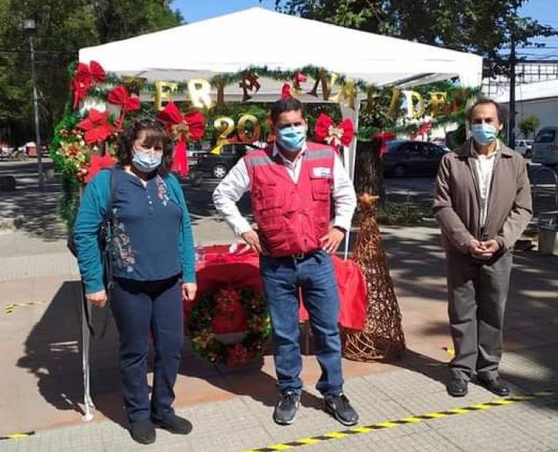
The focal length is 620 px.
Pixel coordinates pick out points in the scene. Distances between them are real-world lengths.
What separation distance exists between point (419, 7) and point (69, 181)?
1152 cm

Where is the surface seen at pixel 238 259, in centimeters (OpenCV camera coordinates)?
(-32, 26, 485)

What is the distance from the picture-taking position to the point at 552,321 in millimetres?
5627

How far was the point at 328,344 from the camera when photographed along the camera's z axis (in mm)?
3661

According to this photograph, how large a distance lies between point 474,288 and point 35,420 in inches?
114

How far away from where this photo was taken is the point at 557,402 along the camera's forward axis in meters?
3.91

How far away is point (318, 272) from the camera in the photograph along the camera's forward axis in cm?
359

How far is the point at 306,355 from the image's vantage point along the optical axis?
15.9 feet

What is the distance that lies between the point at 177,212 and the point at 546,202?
1391cm

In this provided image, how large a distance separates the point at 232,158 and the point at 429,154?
8.16 meters

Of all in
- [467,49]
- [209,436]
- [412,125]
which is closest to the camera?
[209,436]

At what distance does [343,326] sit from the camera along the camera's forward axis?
14.6 ft

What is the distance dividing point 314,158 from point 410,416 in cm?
166

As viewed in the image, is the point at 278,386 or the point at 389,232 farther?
the point at 389,232

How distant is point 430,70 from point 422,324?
2.26 metres

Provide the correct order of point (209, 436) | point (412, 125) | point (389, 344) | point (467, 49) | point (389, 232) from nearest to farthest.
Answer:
point (209, 436)
point (389, 344)
point (412, 125)
point (389, 232)
point (467, 49)

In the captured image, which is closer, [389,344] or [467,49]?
[389,344]

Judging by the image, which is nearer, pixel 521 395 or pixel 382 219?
pixel 521 395

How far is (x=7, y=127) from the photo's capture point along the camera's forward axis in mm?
61037

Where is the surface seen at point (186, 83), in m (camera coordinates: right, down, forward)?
(-0.70, -1.08, 4.69)

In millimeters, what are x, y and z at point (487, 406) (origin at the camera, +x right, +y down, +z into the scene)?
(1286, 1117, 3850)

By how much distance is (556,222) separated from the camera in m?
10.8

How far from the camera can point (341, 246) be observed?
890cm
